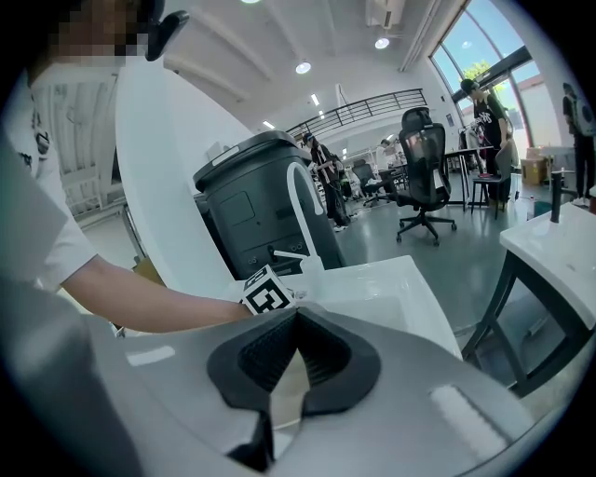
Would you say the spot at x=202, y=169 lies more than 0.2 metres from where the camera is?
Yes.
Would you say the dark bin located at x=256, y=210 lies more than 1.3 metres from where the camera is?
No.
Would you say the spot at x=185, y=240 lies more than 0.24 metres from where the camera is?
Yes.
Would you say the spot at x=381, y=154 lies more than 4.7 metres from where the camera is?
No.
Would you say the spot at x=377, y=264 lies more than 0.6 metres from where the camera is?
No.
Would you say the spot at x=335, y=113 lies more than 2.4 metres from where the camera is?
Yes.
